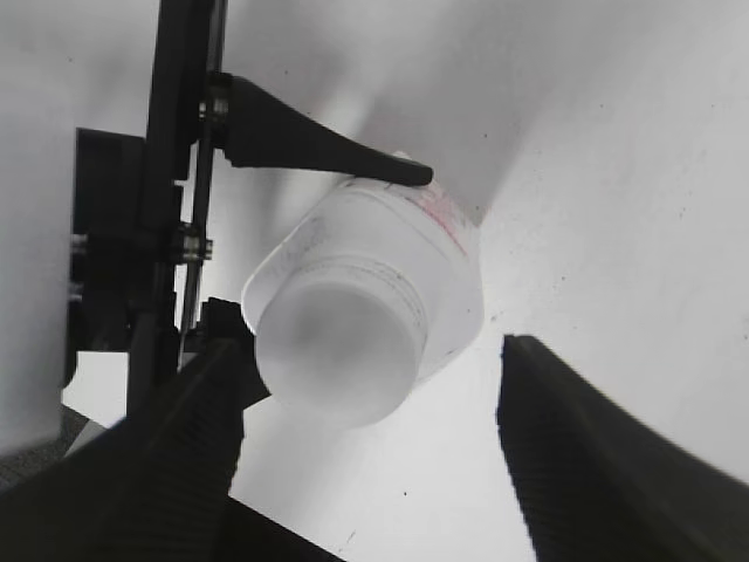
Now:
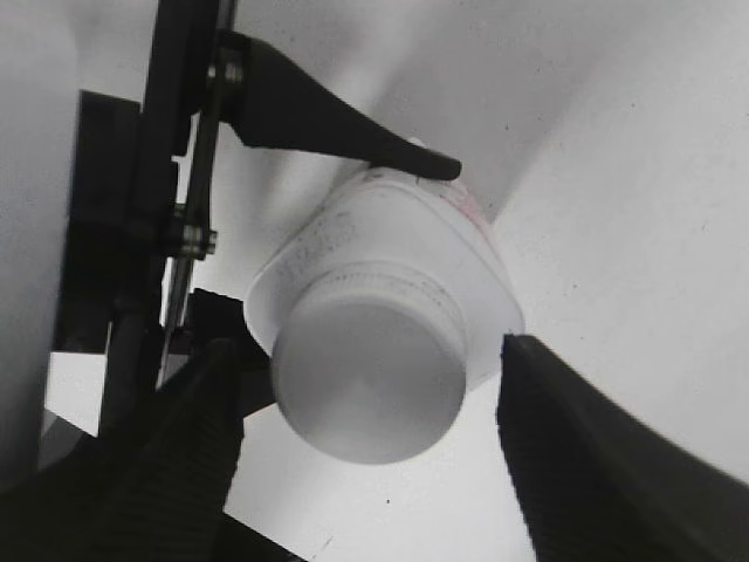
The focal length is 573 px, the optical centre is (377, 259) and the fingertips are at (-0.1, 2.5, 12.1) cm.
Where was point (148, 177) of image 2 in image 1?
[151, 199]
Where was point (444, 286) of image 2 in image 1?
[401, 273]
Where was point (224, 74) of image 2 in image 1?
[212, 108]
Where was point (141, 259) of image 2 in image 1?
[147, 265]
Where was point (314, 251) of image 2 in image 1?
[293, 252]
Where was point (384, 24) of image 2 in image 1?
[366, 51]
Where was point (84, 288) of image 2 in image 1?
[104, 292]
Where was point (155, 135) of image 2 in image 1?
[156, 164]
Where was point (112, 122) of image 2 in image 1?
[120, 156]
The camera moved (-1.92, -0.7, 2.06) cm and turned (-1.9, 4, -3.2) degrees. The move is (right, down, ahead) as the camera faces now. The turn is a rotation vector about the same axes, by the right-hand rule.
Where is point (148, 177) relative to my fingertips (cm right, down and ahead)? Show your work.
Same point in image 1: (151, 199)
Lens distortion: small
Corrected for the turn = (151, 199) rotated by (1.9, -4, 3.2) degrees = (107, 163)
Shift in x = 107 - 148 = -41 px
Pixels from centre = 107 - 377 = -270 px
Depth = (focal length * move right - pixels from centre * move ahead) / shift = (573 * (-1.92) - (-270) * 2.06) / (-41) = (-1100.16 - (-556.2)) / (-41) = -543.96 / (-41) = 13.3 cm
Right of the camera = (x - centre x) * depth / focal length = (148 - 377) * 13.3 / 573 = -5.3 cm
Down from the camera = (y - centre y) * depth / focal length = (177 - 259) * 13.3 / 573 = -1.9 cm
Offset = (right, down, depth) - fingertips = (-5.3, -1.9, 13.3) - (-0.1, 2.5, 12.1) = (-5.2, -4.4, 1.2) cm
Between the fingers? no
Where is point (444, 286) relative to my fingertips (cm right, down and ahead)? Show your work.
Same point in image 1: (401, 273)
Lens distortion: small
Corrected for the turn = (401, 273) rotated by (1.9, -4, 3.2) degrees = (361, 254)
Shift in x = 361 - 444 = -83 px
Pixels from centre = 361 - 377 = -16 px
Depth = (focal length * move right - pixels from centre * move ahead) / shift = (573 * (-1.92) - (-16) * 2.06) / (-83) = (-1100.16 - (-32.96)) / (-83) = -1067.2 / (-83) = 12.9 cm
Right of the camera = (x - centre x) * depth / focal length = (444 - 377) * 12.9 / 573 = 1.5 cm
Down from the camera = (y - centre y) * depth / focal length = (286 - 259) * 12.9 / 573 = 0.6 cm
Offset = (right, down, depth) - fingertips = (1.5, 0.6, 12.9) - (-0.1, 2.5, 12.1) = (1.6, -1.9, 0.8) cm
Between the fingers? maybe
